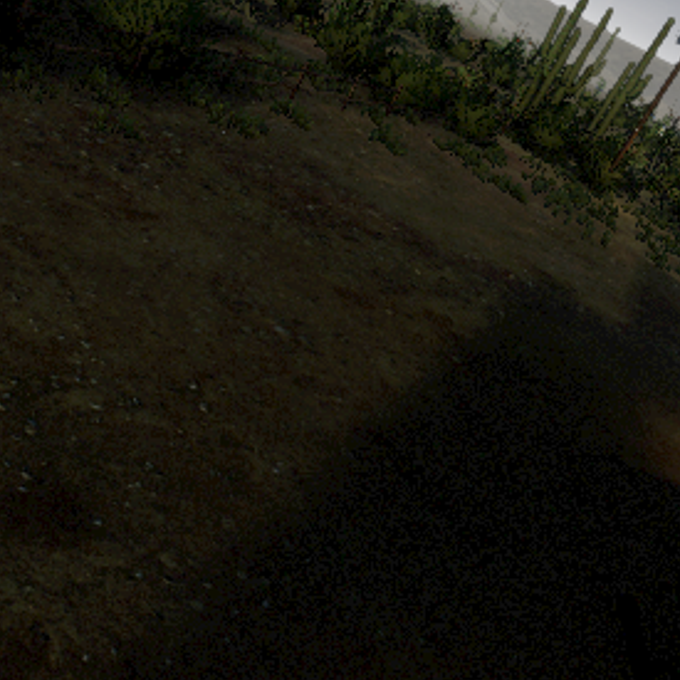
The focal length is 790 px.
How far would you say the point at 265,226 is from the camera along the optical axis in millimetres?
10359

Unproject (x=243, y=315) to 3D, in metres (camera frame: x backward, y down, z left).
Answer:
(-7.85, -0.28, 0.95)

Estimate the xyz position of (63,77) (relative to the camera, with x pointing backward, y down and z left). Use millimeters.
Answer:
(-12519, -4243, 4424)

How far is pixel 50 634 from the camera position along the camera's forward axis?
4.15 metres

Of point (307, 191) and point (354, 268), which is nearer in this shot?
point (354, 268)

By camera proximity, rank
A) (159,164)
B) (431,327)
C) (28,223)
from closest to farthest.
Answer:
1. (28,223)
2. (431,327)
3. (159,164)

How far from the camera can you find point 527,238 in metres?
18.0

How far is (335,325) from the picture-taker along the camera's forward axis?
866 cm

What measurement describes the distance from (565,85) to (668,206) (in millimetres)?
8615

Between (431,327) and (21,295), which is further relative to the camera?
(431,327)

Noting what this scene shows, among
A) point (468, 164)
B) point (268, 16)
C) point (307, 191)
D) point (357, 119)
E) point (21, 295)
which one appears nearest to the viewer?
point (21, 295)

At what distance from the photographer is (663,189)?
44044mm

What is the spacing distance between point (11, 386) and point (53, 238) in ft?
7.87

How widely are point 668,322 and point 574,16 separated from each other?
29467mm

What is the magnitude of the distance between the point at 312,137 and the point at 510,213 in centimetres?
599

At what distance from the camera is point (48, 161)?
9.15m

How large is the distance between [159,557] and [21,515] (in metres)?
0.83

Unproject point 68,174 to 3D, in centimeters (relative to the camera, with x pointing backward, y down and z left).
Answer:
(-907, -195, 313)

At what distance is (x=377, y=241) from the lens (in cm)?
1206

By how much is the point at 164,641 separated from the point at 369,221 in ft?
30.7

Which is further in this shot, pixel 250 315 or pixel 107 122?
pixel 107 122

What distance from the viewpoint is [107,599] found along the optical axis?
4474 mm

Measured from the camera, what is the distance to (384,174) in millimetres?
16472
